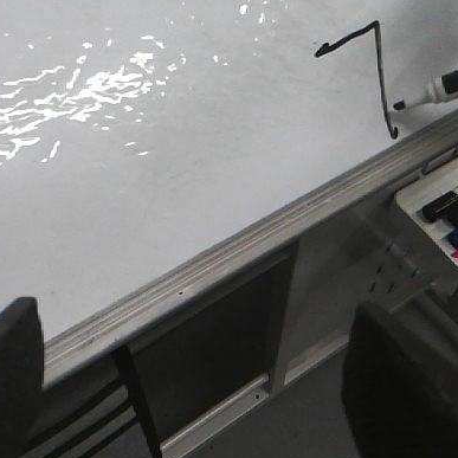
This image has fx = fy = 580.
L/R of the marker at pixel <436, 210> w.r.t. gripper = right
